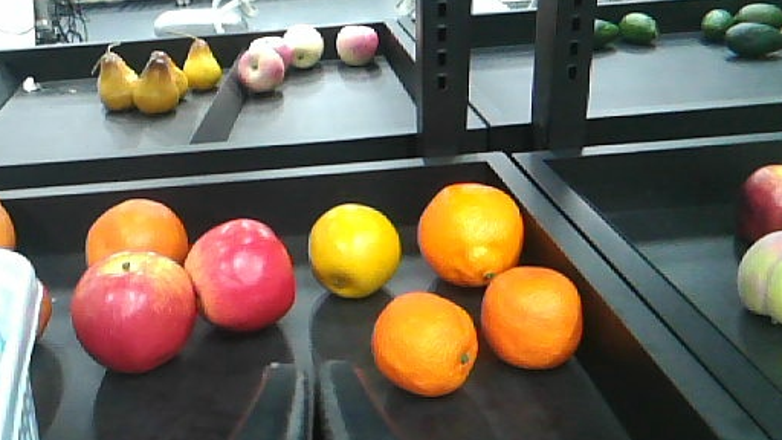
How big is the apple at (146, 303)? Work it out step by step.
Real size ≈ 9.4 cm
Edges: (78, 338), (190, 282)
Size in pixels = √((190 - 78)² + (338 - 282)²) = 125 px
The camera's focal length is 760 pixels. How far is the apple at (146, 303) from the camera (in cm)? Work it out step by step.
Distance = focal length × real size / size in pixels = 760 × 9.4 / 125 = 57.2 cm
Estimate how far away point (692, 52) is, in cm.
141.8
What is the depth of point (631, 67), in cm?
133.7
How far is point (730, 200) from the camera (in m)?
0.808
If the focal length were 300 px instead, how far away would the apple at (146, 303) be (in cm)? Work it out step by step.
Distance = focal length × real size / size in pixels = 300 × 9.4 / 125 = 22.6 cm
